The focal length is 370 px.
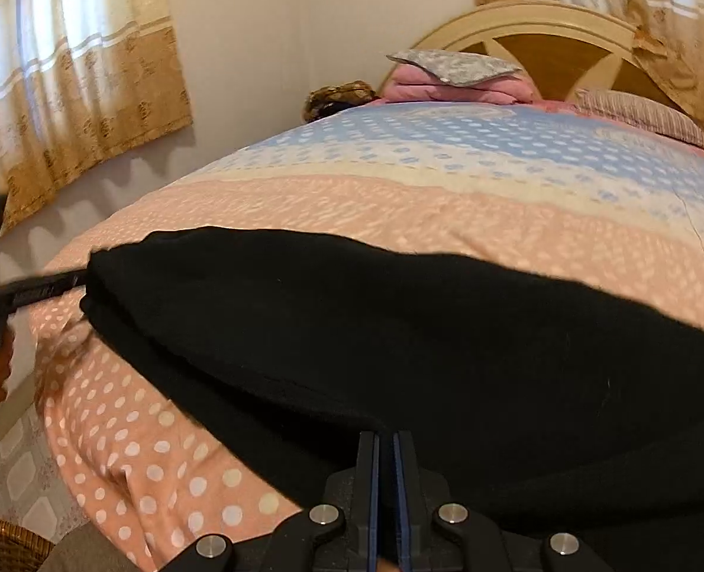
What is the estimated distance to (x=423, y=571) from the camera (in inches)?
2.09

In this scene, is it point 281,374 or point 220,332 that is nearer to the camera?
point 281,374

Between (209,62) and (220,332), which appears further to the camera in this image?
(209,62)

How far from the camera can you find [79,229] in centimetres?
121.5

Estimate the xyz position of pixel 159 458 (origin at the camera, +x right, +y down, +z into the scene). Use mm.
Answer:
(-112, 92, 170)

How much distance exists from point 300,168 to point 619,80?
5.128ft

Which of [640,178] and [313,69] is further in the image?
[313,69]

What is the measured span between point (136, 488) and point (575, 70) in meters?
1.922

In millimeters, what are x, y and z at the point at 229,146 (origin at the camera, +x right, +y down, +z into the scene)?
(-644, -748, 1756)

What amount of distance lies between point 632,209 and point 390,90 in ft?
4.235

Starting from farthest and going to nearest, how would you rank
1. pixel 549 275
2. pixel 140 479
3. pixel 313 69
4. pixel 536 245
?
1. pixel 313 69
2. pixel 536 245
3. pixel 549 275
4. pixel 140 479

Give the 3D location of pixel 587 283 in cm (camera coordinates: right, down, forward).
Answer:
(14.9, -0.7, 19.9)

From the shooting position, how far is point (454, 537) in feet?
0.198

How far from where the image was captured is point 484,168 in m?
0.480

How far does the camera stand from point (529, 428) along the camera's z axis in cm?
13.3

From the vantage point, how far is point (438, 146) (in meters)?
0.606

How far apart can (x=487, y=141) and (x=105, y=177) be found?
4.789 feet

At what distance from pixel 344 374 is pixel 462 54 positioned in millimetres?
1582

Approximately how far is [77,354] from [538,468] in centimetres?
37.6

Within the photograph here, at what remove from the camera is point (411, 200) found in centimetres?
40.2

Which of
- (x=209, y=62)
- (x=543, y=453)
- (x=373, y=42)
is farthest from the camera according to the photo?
(x=373, y=42)

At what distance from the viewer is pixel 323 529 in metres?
0.064

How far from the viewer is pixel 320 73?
2011mm
